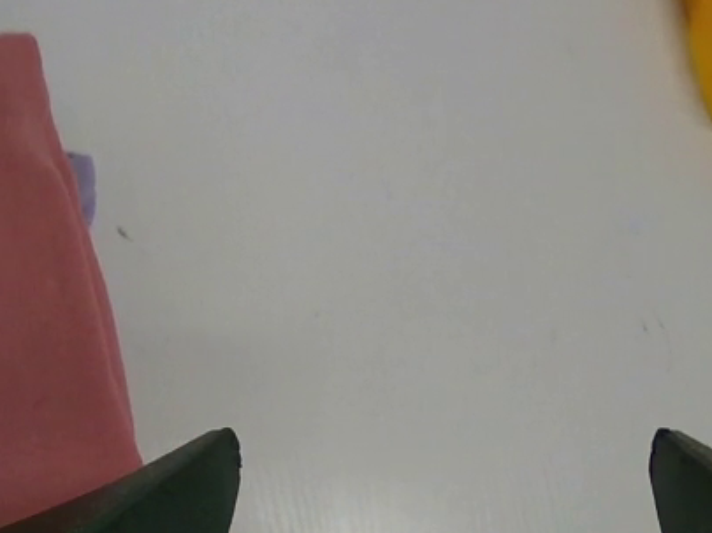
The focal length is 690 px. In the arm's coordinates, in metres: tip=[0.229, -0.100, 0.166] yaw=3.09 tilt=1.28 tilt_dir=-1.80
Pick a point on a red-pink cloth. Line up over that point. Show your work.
Red-pink cloth: pixel (7, 403)
Spot straight below the gripper: (240, 521)
Offset right in the image: about -0.086 m
Offset up in the image: about 0.030 m
Image right, in the arm's axes = (cos(yaw), sin(yaw)) = (cos(3.09), sin(3.09)) = (-0.999, 0.052)
Image up, in the arm's axes = (-sin(yaw), cos(yaw)) = (-0.052, -0.999)
Move = offset right * image right + offset up * image up = -0.086 * (-0.999, 0.052) + 0.030 * (-0.052, -0.999) = (0.084, -0.034) m
New position = tip + move = (0.229, -0.100) + (0.084, -0.034) = (0.313, -0.134) m
Distance to move = sqrt(0.084^2 + (-0.034)^2) = 0.091 m
Lined up before the move (within 0.02 m)? 0.091 >= 0.02, so no
